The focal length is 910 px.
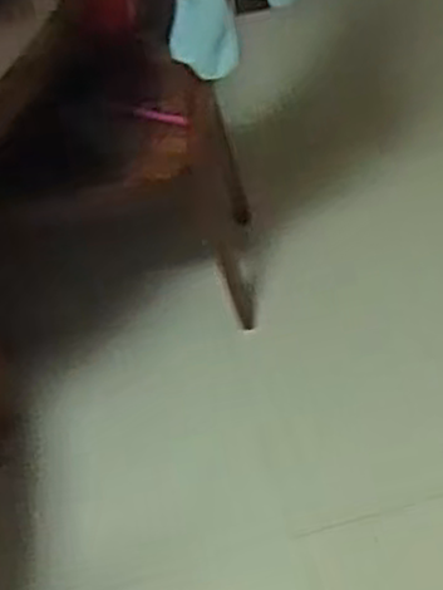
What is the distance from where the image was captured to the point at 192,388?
6.447ft

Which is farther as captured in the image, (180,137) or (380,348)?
(380,348)

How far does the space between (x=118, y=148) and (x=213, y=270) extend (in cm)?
31.4

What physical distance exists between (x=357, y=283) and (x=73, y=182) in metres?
0.709

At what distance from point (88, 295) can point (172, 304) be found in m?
0.174

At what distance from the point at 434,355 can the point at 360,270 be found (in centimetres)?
29.2

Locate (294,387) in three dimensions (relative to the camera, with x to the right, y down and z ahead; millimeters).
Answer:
(158, 201, 1971)

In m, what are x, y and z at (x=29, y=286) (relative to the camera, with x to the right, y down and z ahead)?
(-0.365, -0.014, 1.805)

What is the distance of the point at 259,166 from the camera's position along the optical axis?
2.166m

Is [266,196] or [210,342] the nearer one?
[210,342]

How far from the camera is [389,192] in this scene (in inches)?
87.40

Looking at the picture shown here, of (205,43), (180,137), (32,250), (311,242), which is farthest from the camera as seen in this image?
(311,242)

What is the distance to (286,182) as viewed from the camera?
2.187 m

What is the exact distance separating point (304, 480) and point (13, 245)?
27.73 inches

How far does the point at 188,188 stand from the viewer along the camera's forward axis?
6.165 ft

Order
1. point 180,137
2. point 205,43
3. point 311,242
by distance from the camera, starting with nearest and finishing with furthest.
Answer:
point 205,43 < point 180,137 < point 311,242

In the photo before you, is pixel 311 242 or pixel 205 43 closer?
pixel 205 43

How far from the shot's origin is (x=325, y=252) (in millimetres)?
2096

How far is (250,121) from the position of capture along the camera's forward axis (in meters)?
2.147

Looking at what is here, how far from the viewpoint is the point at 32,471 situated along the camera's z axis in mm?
1858

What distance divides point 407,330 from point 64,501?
88.9 cm

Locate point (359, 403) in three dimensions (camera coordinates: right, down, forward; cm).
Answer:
(31.2, 24.6, 203.7)

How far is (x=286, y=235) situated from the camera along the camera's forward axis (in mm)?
2022
